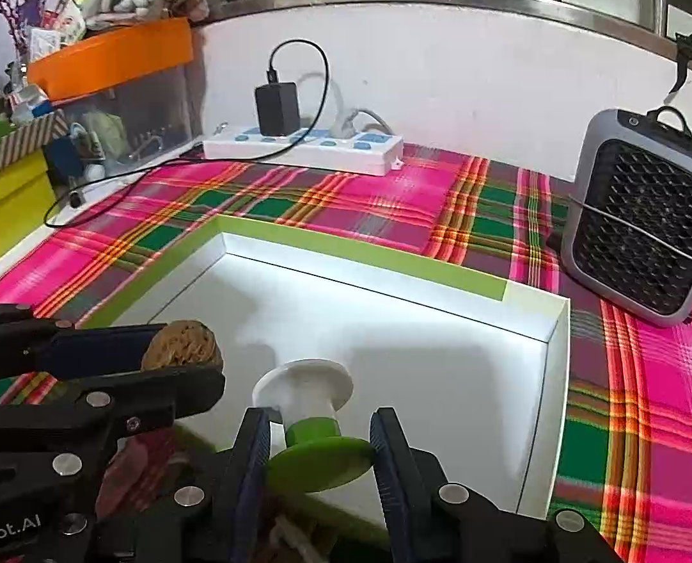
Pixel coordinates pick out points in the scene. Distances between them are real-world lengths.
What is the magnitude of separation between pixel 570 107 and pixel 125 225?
506 millimetres

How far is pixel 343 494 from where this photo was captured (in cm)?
14.6

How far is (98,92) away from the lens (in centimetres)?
39.6

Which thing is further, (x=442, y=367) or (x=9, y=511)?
(x=442, y=367)

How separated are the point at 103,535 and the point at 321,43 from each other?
21.43 inches

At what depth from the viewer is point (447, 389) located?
0.616 ft

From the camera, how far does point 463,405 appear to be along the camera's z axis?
0.180m

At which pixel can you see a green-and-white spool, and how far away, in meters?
(313,424), 0.106 meters

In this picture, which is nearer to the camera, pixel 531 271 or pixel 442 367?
pixel 442 367

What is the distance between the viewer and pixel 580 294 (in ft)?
0.809

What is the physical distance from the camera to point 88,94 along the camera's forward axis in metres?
0.391

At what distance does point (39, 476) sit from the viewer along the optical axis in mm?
53

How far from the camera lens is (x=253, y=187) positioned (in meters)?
0.394

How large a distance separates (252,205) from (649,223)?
326mm

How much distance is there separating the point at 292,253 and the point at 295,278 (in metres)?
0.017

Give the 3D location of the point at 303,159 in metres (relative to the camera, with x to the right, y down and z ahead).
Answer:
(-0.046, -0.138, 0.428)

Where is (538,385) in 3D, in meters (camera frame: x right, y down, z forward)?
(0.103, 0.052, 0.185)

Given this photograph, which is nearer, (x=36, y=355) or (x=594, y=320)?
(x=36, y=355)
